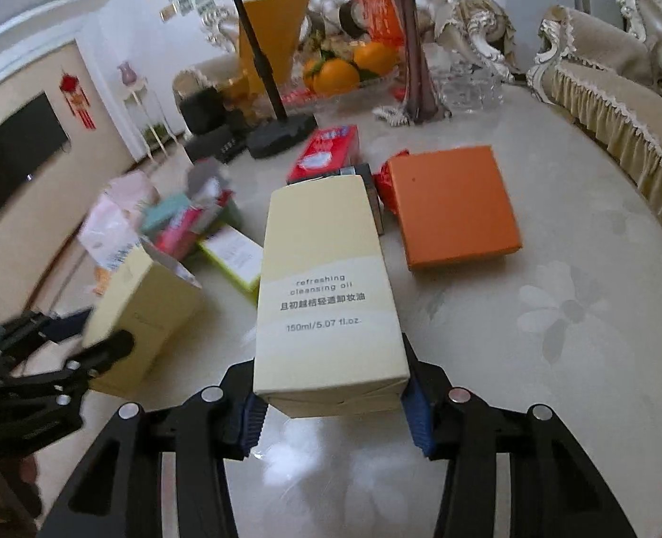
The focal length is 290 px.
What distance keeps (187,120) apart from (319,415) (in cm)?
53.4

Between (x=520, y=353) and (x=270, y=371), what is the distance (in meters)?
0.12

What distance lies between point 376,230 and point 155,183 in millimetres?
532

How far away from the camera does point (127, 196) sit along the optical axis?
312 millimetres

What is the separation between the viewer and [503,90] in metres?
0.37

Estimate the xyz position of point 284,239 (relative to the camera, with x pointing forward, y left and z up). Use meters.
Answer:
(0.118, 0.019, 0.012)

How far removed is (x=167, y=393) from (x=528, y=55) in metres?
1.56

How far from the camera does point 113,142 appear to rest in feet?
7.92

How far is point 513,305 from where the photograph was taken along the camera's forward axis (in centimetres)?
14.1

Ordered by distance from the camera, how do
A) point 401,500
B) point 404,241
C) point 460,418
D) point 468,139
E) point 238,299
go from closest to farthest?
point 460,418
point 401,500
point 404,241
point 238,299
point 468,139

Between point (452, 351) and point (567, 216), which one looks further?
point (567, 216)

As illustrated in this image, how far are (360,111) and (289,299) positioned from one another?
16.09 inches

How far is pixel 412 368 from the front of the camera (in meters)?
0.09

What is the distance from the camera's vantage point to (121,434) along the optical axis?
5.2cm

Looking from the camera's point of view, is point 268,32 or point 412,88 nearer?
point 412,88

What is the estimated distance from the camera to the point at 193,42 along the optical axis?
2.01 meters

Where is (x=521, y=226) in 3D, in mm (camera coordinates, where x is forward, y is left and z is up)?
(176, -138, 30)

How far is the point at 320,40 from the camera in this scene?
0.62m

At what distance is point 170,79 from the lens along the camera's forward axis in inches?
90.89

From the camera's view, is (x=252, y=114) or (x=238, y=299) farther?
(x=252, y=114)

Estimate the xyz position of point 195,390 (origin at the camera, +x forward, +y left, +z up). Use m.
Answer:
(0.159, 0.086, -0.077)

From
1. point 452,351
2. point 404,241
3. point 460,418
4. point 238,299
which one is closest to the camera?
point 460,418

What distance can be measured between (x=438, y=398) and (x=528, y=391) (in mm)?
78
